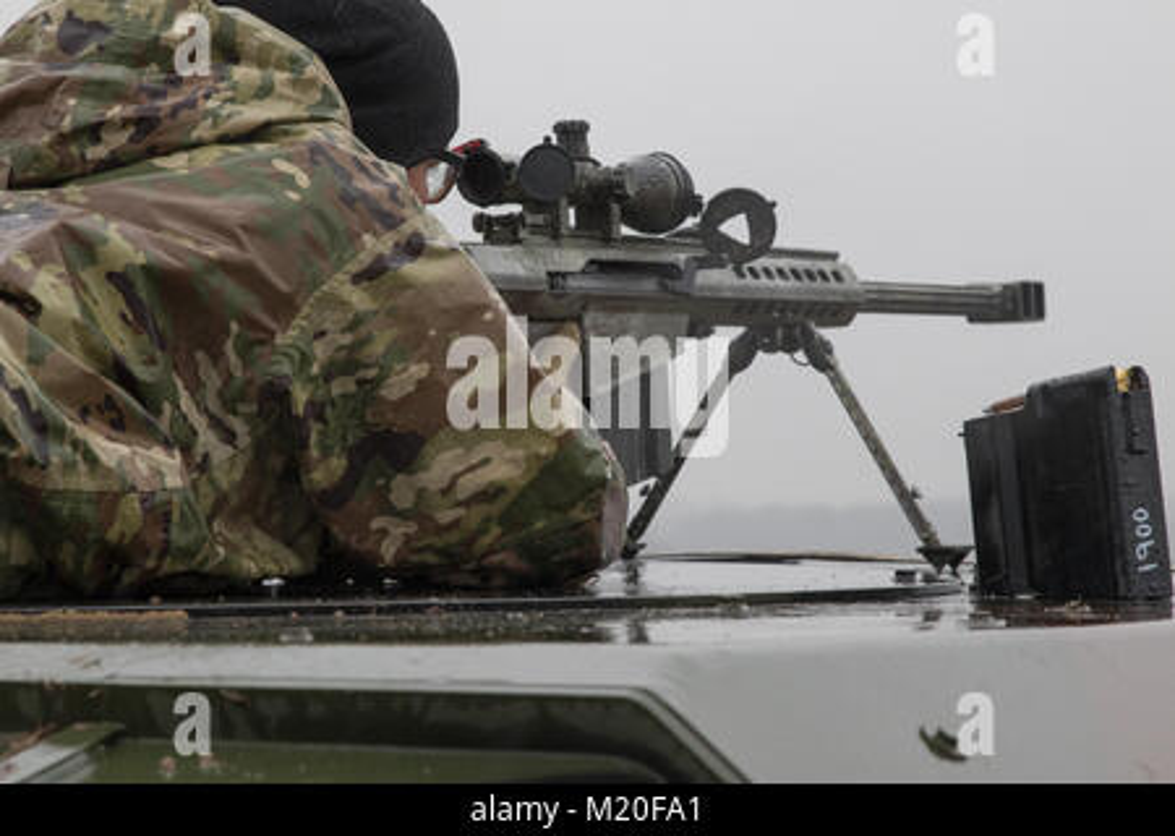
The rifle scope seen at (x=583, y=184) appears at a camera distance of 11.8 ft.
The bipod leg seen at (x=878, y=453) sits 13.1 ft from the camera.
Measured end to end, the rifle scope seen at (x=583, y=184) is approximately 1.1 ft.
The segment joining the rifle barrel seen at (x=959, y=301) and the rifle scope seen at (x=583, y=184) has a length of 3.5 ft.
